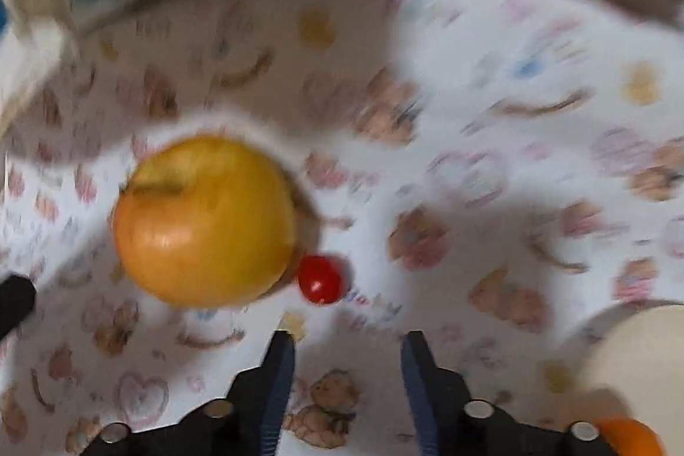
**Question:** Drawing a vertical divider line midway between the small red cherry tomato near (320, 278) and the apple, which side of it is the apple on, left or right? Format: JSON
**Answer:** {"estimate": "left"}

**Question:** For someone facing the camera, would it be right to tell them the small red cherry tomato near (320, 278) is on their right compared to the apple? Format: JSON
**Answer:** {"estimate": "no"}

